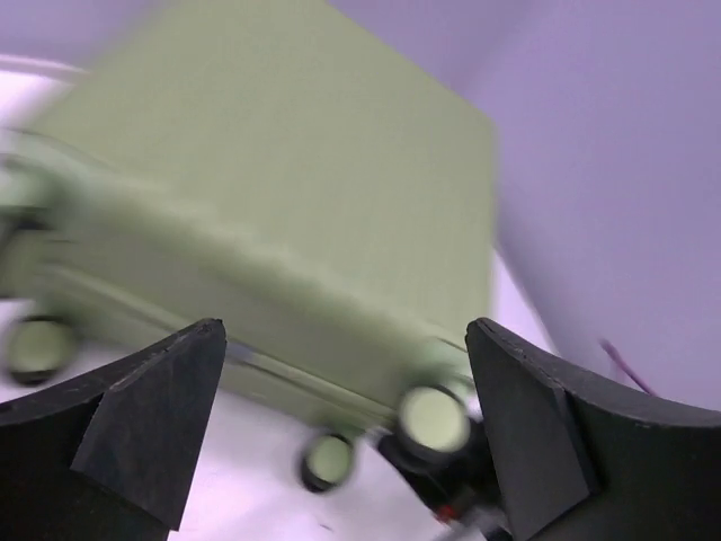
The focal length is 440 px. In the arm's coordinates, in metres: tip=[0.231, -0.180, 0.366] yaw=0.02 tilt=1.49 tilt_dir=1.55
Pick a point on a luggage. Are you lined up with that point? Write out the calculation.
Luggage: at (282, 192)
Going straight down, the gripper lands at: (248, 411)
Offset right in the picture ≈ 0.001 m
Offset up in the picture ≈ 0.163 m
Picture right, in the arm's axes = (cos(yaw), sin(yaw)) = (cos(0.02), sin(0.02)) = (1.000, 0.020)
Picture up, in the arm's axes = (-sin(yaw), cos(yaw)) = (-0.020, 1.000)
Move = offset right × picture right + offset up × picture up = 0.001 × (1.000, 0.020) + 0.163 × (-0.020, 1.000) = (-0.002, 0.163) m
Goal = tip + move = (0.231, -0.180) + (-0.002, 0.163) = (0.229, -0.017) m
Length of the move = √((-0.002)² + 0.163²) = 0.163 m
Lined up (within 0.02 m)? 0.163 ≥ 0.02, so no
